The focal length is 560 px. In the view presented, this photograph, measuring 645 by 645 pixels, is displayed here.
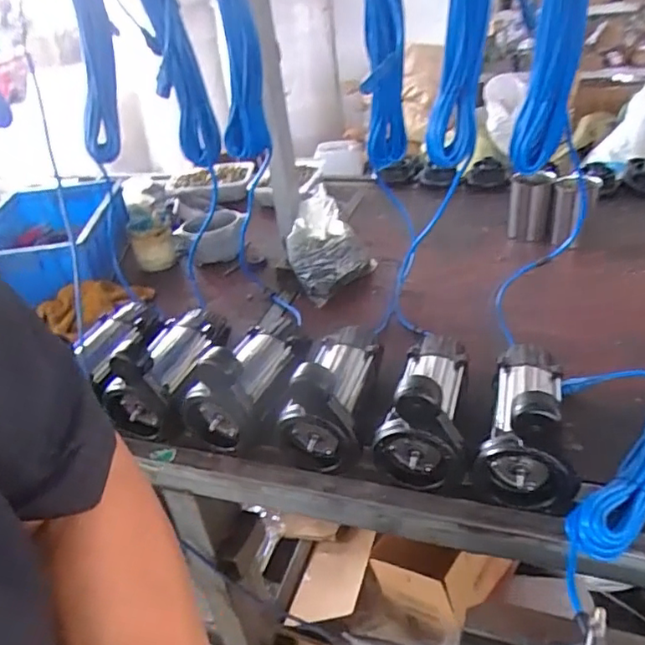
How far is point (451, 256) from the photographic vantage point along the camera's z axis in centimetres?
122.6

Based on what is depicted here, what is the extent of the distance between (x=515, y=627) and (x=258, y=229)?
3.973 feet

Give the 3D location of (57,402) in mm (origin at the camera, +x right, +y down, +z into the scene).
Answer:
(-138, 42, 296)

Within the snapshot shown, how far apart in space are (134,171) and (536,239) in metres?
1.04

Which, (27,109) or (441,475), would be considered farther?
(27,109)

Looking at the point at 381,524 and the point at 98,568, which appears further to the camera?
the point at 381,524

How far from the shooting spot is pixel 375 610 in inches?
48.16

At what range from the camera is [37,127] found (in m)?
1.44

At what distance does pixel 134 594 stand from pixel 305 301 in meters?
0.86

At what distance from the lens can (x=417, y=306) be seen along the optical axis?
109.8cm

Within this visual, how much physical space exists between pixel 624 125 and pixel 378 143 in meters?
1.97

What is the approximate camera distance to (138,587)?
0.31 metres

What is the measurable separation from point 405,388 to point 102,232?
81.3cm

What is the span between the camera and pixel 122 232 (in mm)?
1249

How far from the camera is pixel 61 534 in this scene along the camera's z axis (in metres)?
0.32

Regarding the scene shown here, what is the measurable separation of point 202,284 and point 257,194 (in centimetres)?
36.7

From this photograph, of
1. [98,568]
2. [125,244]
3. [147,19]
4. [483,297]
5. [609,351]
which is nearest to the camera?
[98,568]

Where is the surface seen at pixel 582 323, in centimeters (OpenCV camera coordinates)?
(45.8, 0.1, 98.5)

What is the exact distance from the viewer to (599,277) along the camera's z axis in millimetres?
1085

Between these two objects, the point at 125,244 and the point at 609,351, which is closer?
the point at 609,351

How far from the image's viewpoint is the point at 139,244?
49.09 inches

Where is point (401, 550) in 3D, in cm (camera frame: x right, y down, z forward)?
(15.2, 44.1, 109.2)

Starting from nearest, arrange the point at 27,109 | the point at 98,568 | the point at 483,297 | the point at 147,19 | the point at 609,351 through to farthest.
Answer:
the point at 98,568
the point at 147,19
the point at 609,351
the point at 483,297
the point at 27,109
